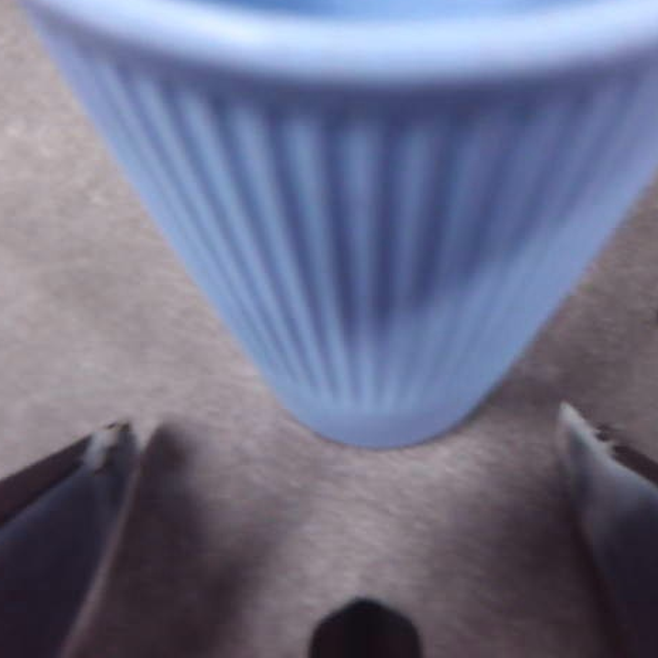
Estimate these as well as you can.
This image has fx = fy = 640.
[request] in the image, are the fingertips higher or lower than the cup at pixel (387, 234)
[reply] Lower
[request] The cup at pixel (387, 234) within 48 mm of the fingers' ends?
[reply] Nope
